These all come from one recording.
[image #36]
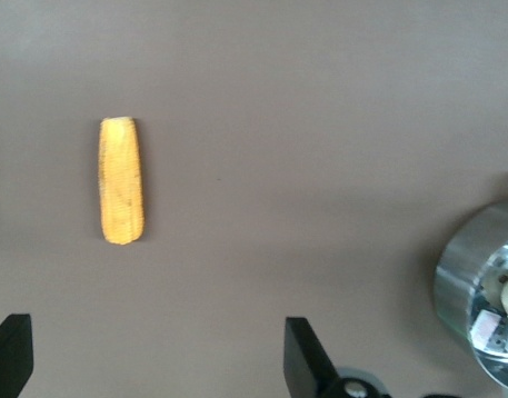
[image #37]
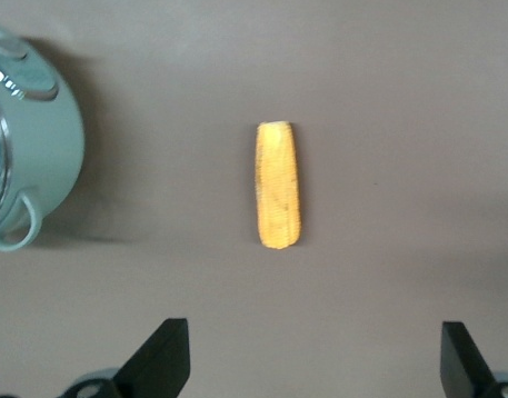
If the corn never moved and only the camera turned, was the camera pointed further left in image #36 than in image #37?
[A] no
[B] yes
A
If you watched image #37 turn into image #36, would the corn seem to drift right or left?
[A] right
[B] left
B
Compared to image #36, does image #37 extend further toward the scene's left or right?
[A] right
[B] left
B
